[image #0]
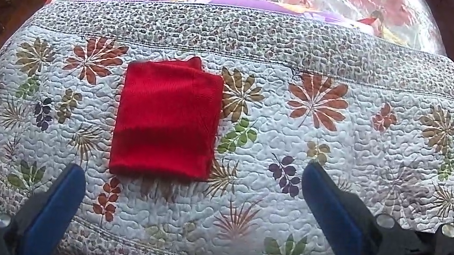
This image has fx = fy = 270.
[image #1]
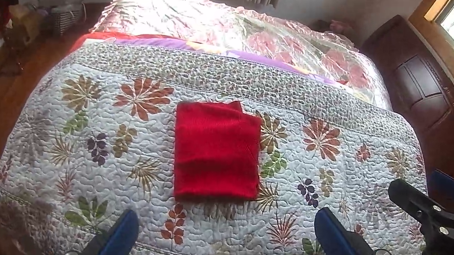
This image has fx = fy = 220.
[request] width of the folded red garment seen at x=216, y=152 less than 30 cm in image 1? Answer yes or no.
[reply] Yes
